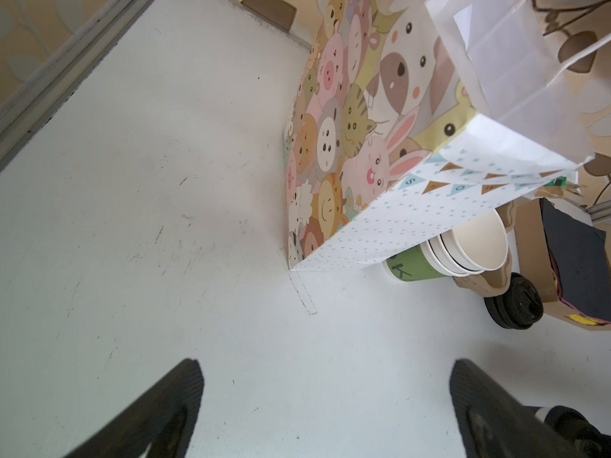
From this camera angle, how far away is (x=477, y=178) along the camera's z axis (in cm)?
14.7

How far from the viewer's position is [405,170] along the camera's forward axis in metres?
0.137

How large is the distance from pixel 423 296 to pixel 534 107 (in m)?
0.279

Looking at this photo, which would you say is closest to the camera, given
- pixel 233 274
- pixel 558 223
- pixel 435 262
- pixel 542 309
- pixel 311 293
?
pixel 435 262

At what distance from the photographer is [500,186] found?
162 millimetres

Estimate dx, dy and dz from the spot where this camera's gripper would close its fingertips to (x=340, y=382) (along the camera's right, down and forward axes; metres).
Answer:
(0.036, 0.123, 0.213)

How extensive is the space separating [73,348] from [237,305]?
0.142 metres

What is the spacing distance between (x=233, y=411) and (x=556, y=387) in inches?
21.24

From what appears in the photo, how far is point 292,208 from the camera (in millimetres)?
316

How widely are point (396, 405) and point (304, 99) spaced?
37.5 centimetres

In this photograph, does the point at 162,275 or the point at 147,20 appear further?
the point at 147,20

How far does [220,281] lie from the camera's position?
0.306 m

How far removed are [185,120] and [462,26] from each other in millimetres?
339

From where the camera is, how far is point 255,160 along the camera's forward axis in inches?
14.69

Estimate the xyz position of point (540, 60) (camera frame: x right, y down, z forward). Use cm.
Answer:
(17.9, -12.0, 17.9)

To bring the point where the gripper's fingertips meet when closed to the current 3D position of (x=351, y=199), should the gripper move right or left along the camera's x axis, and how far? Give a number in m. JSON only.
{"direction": "right", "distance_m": 0.027}

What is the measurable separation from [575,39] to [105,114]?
72.5 cm

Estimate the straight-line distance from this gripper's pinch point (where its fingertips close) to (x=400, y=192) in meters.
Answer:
0.109

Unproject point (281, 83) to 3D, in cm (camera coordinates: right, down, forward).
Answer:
(-3.8, -23.0, 43.8)

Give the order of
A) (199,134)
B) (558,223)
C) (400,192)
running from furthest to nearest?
(558,223) > (199,134) > (400,192)

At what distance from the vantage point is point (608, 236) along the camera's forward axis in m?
0.650

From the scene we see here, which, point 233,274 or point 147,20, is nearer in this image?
point 233,274

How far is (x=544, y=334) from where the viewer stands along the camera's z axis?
0.441 metres

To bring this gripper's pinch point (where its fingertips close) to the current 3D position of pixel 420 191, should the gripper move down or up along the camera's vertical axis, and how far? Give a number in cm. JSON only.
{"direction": "up", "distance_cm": 7.4}

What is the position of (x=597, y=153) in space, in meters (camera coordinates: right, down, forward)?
(0.696, -0.168, 0.546)

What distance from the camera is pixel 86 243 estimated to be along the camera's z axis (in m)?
0.281

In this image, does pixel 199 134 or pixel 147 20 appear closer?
pixel 199 134
